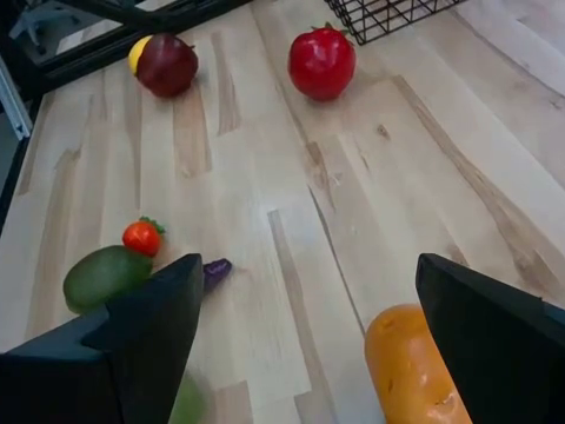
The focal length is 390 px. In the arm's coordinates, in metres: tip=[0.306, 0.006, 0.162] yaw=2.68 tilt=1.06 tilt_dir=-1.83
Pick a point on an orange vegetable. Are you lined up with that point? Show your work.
Orange vegetable: pixel (419, 398)
Where the gripper would land if lowered vertically: (380, 382)
Error right in the picture ≈ 0.019 m
Error up in the picture ≈ -0.011 m
Picture right, in the arm's axes = (cos(yaw), sin(yaw)) = (cos(2.68), sin(2.68)) = (-0.895, 0.445)
Picture up, in the arm's axes = (-sin(yaw), cos(yaw)) = (-0.445, -0.895)
Move = error right × picture right + error up × picture up = 0.019 × (-0.895, 0.445) + (-0.011) × (-0.445, -0.895) = (-0.012, 0.018) m
New position = tip + move = (0.306, 0.006) + (-0.012, 0.018) = (0.294, 0.024) m
Distance to move = √((-0.012)² + 0.018²) = 0.022 m
Lined up (within 0.02 m)? 0.022 ≥ 0.02, so no
